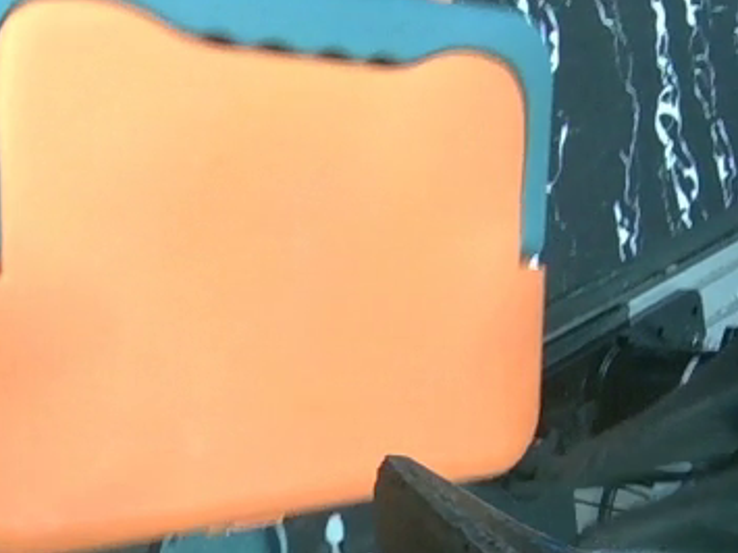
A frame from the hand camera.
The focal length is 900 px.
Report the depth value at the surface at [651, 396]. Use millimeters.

around 567 millimeters

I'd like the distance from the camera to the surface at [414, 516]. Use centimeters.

around 12.5 centimeters

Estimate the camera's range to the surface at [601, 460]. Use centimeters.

around 31.4 centimeters

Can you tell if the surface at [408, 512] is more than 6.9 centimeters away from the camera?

yes

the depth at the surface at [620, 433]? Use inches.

around 12.3 inches

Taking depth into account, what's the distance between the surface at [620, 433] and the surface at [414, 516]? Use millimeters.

around 202 millimeters

